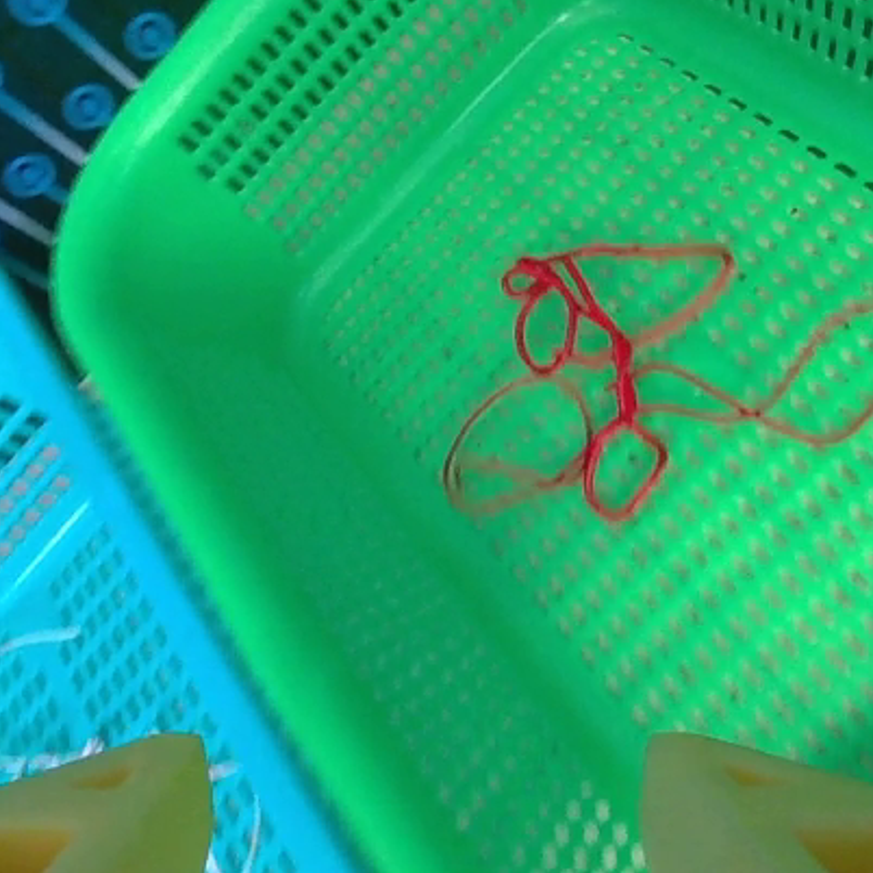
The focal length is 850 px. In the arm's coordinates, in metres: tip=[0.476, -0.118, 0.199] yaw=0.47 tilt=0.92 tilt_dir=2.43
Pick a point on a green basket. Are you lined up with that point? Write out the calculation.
Green basket: at (257, 474)
Where the gripper would land if lowered vertically: (706, 781)
Offset right in the image ≈ -0.108 m
Offset up in the image ≈ 0.088 m
Image right, in the arm's axes = (cos(yaw), sin(yaw)) = (cos(0.47), sin(0.47)) = (0.892, 0.453)
Image up, in the arm's axes = (-sin(yaw), cos(yaw)) = (-0.453, 0.892)
Move = offset right × image right + offset up × image up = -0.108 × (0.892, 0.453) + 0.088 × (-0.453, 0.892) = (-0.136, 0.030) m
New position = tip + move = (0.476, -0.118) + (-0.136, 0.030) = (0.340, -0.088) m
Distance to move = √((-0.136)² + 0.030²) = 0.139 m
Lined up (within 0.02 m)? 0.139 ≥ 0.02, so no
